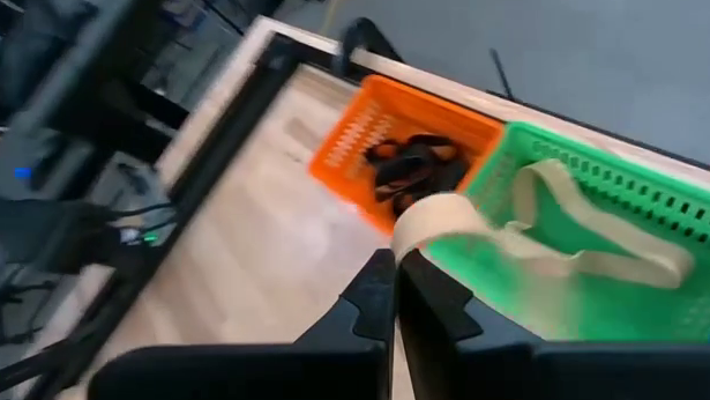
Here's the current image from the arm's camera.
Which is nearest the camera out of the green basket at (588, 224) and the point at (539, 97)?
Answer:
The green basket at (588, 224)
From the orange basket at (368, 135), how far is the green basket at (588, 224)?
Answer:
21.1 cm
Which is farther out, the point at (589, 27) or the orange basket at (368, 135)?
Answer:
The point at (589, 27)
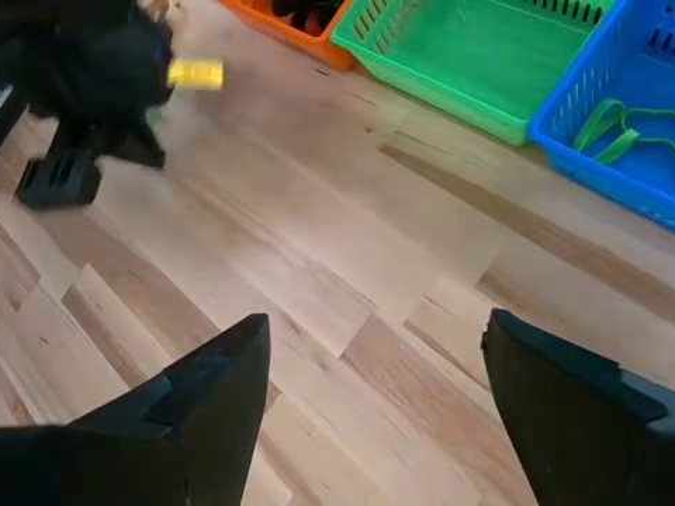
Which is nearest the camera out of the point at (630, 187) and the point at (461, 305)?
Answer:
The point at (630, 187)
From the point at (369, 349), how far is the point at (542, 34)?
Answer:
24.0 cm
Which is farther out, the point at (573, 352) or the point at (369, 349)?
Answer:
The point at (369, 349)
